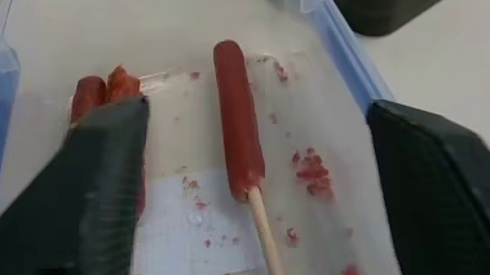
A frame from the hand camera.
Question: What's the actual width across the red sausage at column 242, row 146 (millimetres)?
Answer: The physical width of the red sausage at column 242, row 146 comes out to 15mm.

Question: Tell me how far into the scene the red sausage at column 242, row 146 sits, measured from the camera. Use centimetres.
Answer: The distance between the lens and the red sausage at column 242, row 146 is 21cm.

